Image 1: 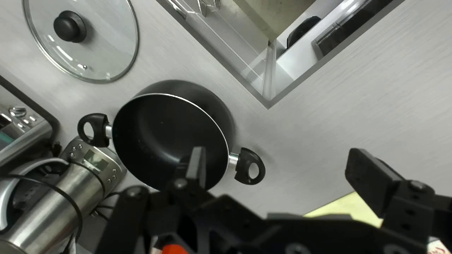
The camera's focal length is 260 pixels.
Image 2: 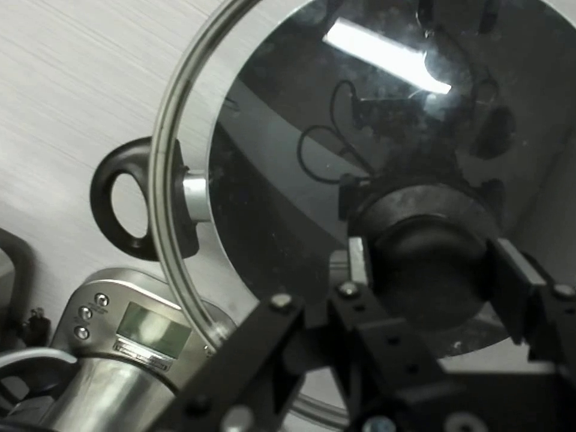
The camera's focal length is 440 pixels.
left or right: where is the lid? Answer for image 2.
Right.
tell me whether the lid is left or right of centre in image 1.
Left.
